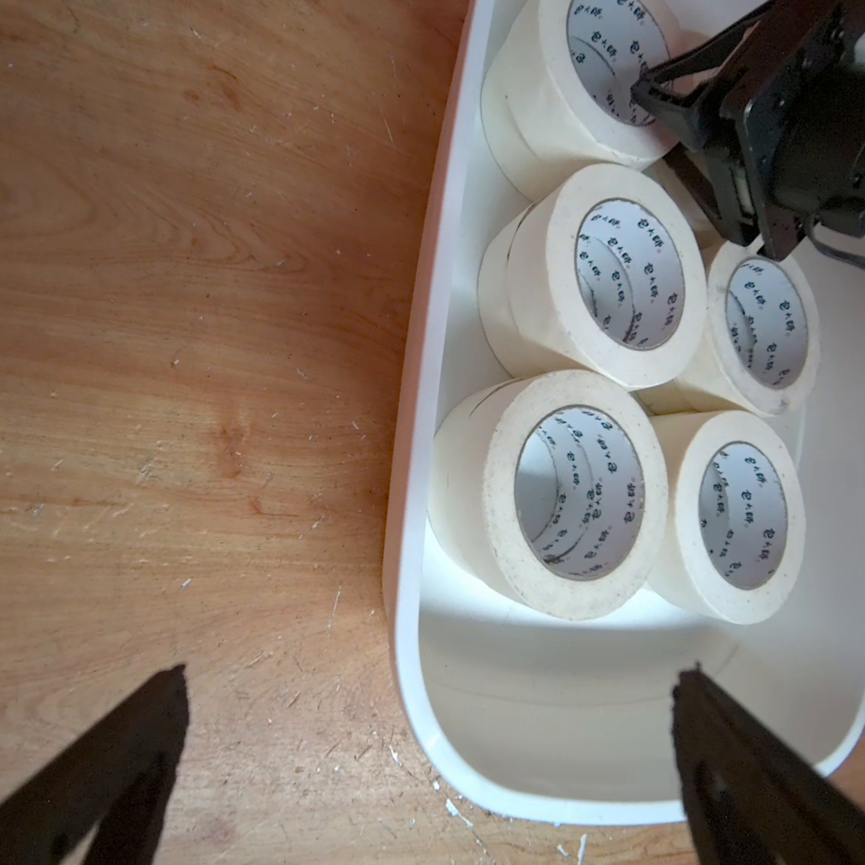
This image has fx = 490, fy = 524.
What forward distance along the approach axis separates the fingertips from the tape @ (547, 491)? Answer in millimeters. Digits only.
195
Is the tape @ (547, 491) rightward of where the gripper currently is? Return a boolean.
true
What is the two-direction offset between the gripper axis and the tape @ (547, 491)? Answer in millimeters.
right 80, then down 90
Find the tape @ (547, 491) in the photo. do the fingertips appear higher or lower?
lower
